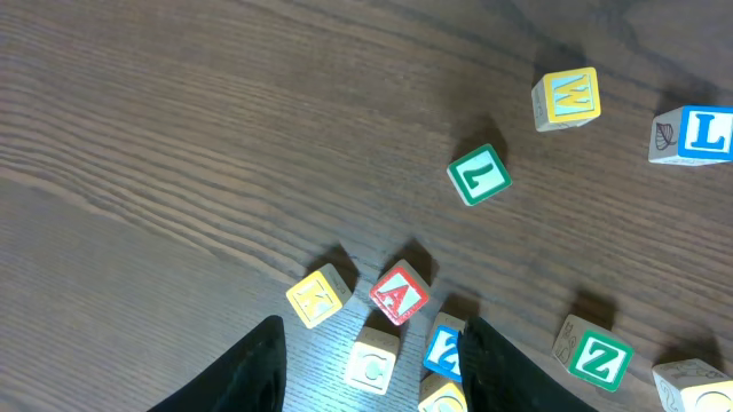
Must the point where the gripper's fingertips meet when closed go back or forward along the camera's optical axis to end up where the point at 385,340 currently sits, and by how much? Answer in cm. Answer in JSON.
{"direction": "forward", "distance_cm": 16.6}

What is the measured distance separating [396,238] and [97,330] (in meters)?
0.270

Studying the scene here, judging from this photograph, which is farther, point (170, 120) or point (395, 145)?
point (170, 120)

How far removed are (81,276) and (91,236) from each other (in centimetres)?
3.6

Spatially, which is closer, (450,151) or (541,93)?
(541,93)

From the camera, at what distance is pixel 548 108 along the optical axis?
8.87 inches

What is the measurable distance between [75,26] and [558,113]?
0.391 metres

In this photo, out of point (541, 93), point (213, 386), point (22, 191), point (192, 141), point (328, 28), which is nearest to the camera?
point (213, 386)

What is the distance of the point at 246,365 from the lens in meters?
0.072

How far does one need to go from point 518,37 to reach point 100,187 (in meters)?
0.352

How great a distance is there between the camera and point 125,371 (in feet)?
1.025

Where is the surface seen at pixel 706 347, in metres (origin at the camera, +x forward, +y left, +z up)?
(0.239, -0.218, -0.091)

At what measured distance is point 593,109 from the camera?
0.220 metres

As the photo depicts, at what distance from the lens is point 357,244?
0.277 m

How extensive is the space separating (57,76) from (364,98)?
10.76 inches

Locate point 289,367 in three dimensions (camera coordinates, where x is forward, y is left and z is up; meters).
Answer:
(0.287, 0.062, -0.125)

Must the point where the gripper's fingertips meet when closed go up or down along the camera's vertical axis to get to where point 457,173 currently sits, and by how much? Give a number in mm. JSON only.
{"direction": "up", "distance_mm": 55}

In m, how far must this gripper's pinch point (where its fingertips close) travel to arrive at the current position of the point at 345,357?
0.202

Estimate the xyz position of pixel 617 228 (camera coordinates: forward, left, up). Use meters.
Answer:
(0.247, -0.166, -0.014)

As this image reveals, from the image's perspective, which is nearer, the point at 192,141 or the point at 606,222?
the point at 606,222

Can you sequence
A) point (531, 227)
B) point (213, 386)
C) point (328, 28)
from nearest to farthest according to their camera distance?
point (213, 386) → point (531, 227) → point (328, 28)

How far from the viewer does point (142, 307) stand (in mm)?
309

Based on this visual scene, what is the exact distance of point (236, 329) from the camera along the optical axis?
29.4 centimetres

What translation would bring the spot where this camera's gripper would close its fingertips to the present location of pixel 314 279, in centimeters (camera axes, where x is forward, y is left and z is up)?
(15.6, 3.6, -1.6)

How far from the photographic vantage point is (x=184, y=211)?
11.83 inches

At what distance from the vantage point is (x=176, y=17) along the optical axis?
0.300m

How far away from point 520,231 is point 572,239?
0.112 ft
